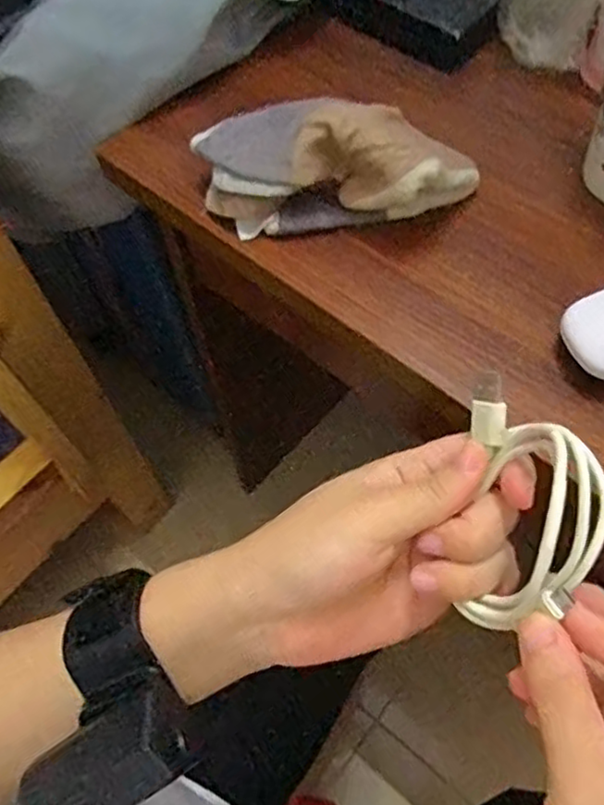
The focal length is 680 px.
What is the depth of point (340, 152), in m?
0.444
